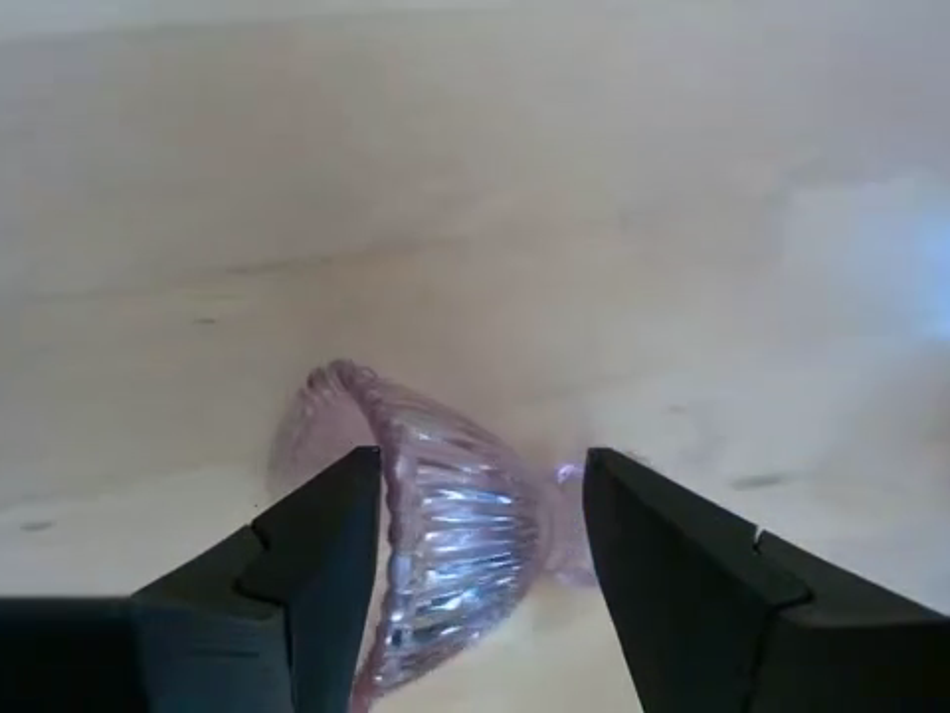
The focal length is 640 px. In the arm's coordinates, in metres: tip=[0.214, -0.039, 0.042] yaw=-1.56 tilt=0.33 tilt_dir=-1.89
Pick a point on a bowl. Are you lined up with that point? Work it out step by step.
Bowl: pixel (456, 523)
Where the gripper would land: (398, 352)
Gap right in the image ≈ 0.009 m
Gap up in the image ≈ -0.040 m
Image right, in the arm's axes = (cos(yaw), sin(yaw)) = (cos(-1.56), sin(-1.56)) = (0.011, -1.000)
Image up, in the arm's axes = (-sin(yaw), cos(yaw)) = (1.000, 0.011)
Move = gap right * image right + gap up * image up = 0.009 * (0.011, -1.000) + (-0.040) * (1.000, 0.011) = (-0.040, -0.009) m
Goal = tip + move = (0.214, -0.039) + (-0.040, -0.009) = (0.174, -0.048) m
Distance to move = sqrt((-0.040)^2 + (-0.009)^2) = 0.041 m
Lined up (within 0.02 m)? 0.041 >= 0.02, so no
